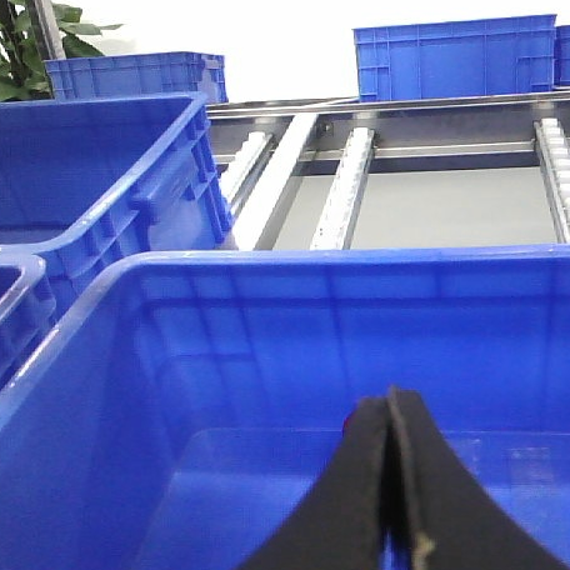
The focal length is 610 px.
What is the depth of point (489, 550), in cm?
6.7
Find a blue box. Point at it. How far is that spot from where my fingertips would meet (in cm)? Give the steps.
Where the fingertips would meet: pixel (392, 442), depth ≈ 11.7 cm
Blue box: pixel (488, 56), depth ≈ 134.5 cm
Forward = object depth − fingertip depth = 134.5 − 11.7 = 122.8 cm
Right of the fingertips ≈ 23.8 cm
Down from the fingertips ≈ -50.3 cm
Straight-line distance = √(forward² + right² + down²) = √(122.8² + 23.8² + (-50.3)²) = 134.8 cm
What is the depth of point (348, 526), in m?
0.073
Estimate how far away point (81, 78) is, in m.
1.726
